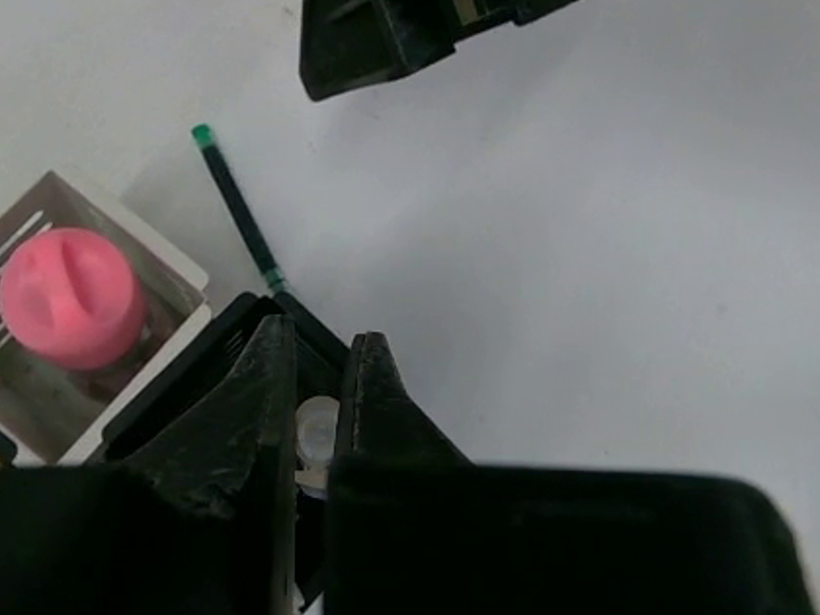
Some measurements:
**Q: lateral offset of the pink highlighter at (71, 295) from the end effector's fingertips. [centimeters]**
Left 8.2 centimeters

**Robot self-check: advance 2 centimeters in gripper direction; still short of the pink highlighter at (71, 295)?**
Yes

